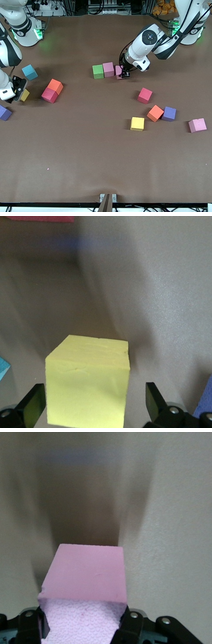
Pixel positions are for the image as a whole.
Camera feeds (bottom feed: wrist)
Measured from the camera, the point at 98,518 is 169mm away.
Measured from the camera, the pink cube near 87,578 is 123mm away.
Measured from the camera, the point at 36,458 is 150mm away.
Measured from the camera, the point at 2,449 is 148mm away.
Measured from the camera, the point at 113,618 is 114mm away.
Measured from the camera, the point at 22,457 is 150mm away.
